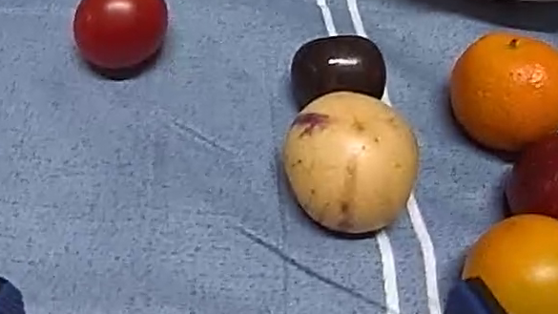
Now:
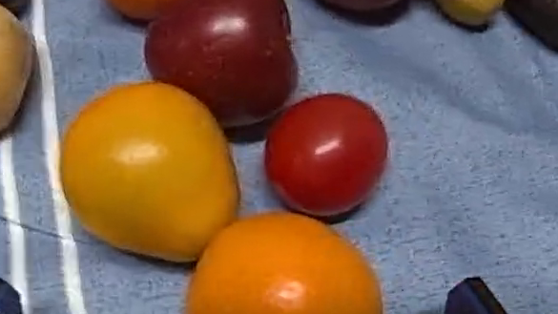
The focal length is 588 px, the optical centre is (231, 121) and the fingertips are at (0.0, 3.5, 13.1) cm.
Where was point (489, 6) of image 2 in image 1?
out of view
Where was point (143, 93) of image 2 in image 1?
[550, 226]
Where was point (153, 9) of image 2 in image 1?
[507, 142]
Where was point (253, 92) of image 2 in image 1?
out of view
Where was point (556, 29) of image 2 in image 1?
out of view
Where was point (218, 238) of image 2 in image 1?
out of view
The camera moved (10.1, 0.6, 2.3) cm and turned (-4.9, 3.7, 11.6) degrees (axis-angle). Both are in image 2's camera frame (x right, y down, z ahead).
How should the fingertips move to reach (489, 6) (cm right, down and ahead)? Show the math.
In image 1: out of view, so can't triangulate
Depth by eye ≈ 16.8 cm
Right of the camera ≈ 8.1 cm
Down from the camera ≈ -3.6 cm
Offset = (right, down, depth) - fingertips = (8.1, -3.6, 16.8) - (0.0, 3.5, 13.1) = (8.1, -7.1, 3.7) cm
If I closed now, would that point be between the fingertips? no
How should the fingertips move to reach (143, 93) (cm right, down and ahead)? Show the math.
In image 1: (550, 226)
Lens distortion: too large to triangulate
Depth by eye ≈ 12.6 cm
Right of the camera = (x - centre x) × depth / focal length = (143 - 231) × 12.6 / 588 = -1.9 cm
Down from the camera = (y - centre y) × depth / focal length = (93 - 121) × 12.6 / 588 = -0.6 cm
Offset = (right, down, depth) - fingertips = (-1.9, -0.6, 12.6) - (0.0, 3.5, 13.1) = (-1.9, -4.1, -0.5) cm
If I closed now, would that point be between the fingertips? no
